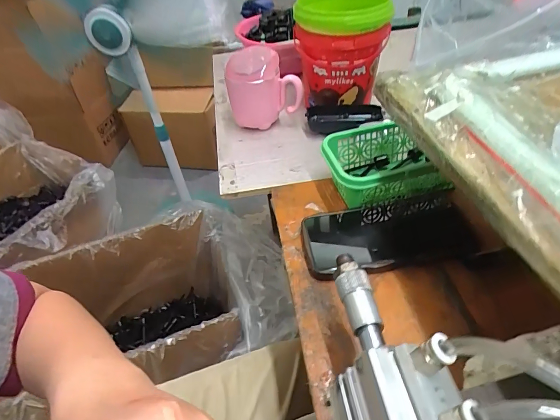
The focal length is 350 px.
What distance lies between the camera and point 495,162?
22.1 centimetres

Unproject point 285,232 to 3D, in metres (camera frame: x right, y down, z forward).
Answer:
(0.005, 0.025, 0.381)

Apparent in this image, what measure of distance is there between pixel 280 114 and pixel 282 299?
0.991 ft

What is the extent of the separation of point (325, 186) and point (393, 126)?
0.350 feet

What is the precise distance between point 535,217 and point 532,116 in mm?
110

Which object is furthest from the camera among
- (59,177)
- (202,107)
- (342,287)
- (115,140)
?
(115,140)

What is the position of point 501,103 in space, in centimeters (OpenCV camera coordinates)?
(16.6, -8.0, 26.2)

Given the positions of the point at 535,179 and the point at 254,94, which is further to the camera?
the point at 254,94

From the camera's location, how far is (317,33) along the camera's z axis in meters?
0.466

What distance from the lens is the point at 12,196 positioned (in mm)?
1149

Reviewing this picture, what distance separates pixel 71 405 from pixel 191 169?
1.508 metres

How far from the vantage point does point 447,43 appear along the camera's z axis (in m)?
0.426

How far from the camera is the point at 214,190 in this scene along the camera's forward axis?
157.5cm

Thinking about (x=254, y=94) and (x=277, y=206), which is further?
(x=254, y=94)

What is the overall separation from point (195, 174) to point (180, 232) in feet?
2.761

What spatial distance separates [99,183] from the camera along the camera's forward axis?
0.969 m

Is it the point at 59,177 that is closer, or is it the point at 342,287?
the point at 342,287

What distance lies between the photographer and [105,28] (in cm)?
84.8

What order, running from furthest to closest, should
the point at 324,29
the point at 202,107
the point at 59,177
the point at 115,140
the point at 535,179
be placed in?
the point at 115,140, the point at 202,107, the point at 59,177, the point at 324,29, the point at 535,179

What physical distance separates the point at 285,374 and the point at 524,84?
0.399 metres

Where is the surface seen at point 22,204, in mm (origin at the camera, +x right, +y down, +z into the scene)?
(-813, -17, 1102)

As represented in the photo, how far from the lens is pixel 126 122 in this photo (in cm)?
162.0

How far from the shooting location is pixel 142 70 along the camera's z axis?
3.305 feet
